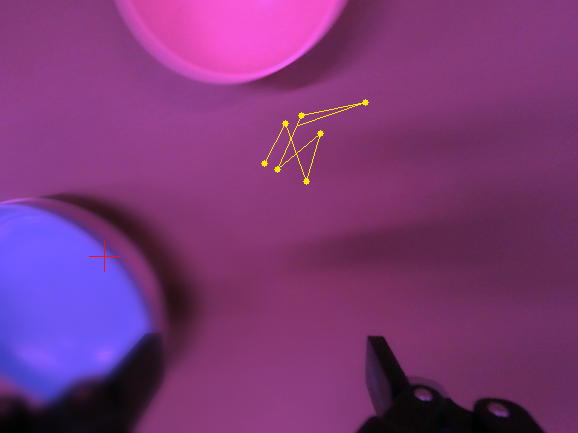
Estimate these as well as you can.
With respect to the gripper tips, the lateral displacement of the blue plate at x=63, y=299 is 18.5 cm left.
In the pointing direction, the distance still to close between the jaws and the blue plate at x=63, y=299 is 13.6 cm.
